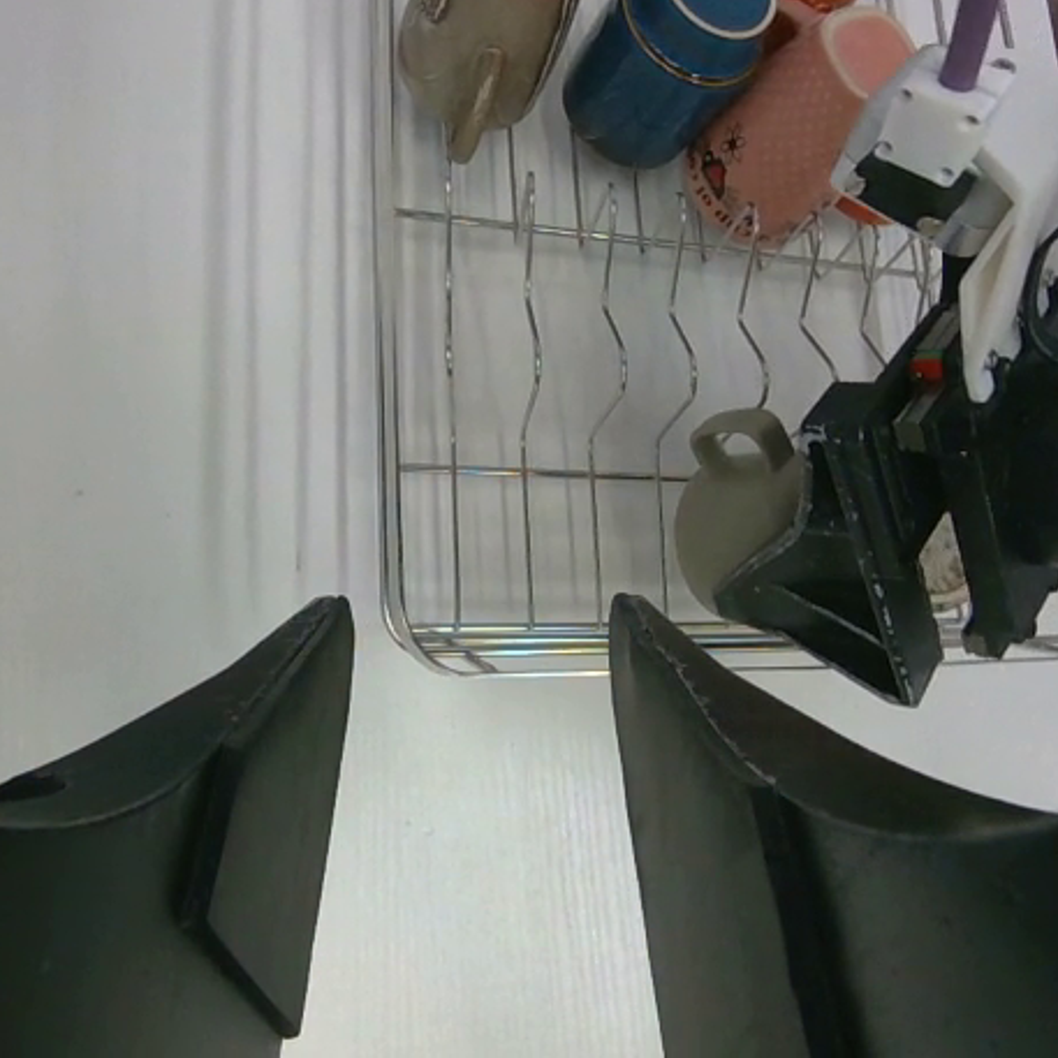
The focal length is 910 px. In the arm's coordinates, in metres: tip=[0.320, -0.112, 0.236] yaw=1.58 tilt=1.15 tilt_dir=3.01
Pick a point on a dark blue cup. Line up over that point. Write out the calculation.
Dark blue cup: at (674, 45)
Spot straight below the gripper: (319, 688)
Gap right in the image ≈ 0.111 m
Gap up in the image ≈ 0.235 m
Image right, in the arm's axes = (cos(yaw), sin(yaw)) = (cos(1.58), sin(1.58)) = (-0.009, 1.000)
Image up, in the arm's axes = (-sin(yaw), cos(yaw)) = (-1.000, -0.009)
Move = gap right × image right + gap up × image up = 0.111 × (-0.009, 1.000) + 0.235 × (-1.000, -0.009) = (-0.236, 0.109) m
Target = tip + move = (0.320, -0.112) + (-0.236, 0.109) = (0.084, -0.003) m
Distance to move = √((-0.236)² + 0.109²) = 0.260 m
Lined up before the move (within 0.02 m)? 0.260 ≥ 0.02, so no
